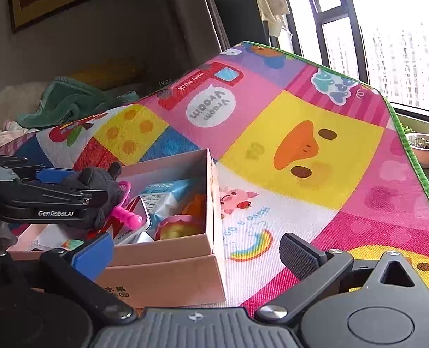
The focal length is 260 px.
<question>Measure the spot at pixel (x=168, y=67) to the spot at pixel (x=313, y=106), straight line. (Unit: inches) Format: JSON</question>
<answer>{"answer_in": 29.1}</answer>
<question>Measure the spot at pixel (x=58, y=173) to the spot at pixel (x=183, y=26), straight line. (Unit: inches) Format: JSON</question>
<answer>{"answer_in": 25.0}</answer>
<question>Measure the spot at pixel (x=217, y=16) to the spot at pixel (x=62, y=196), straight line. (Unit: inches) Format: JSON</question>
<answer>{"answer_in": 28.9}</answer>
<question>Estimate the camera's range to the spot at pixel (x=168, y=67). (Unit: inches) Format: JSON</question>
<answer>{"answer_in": 39.2}</answer>
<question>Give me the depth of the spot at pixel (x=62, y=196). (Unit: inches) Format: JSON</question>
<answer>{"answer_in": 7.7}</answer>
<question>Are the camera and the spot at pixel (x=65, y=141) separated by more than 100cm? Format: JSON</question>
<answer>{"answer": false}</answer>
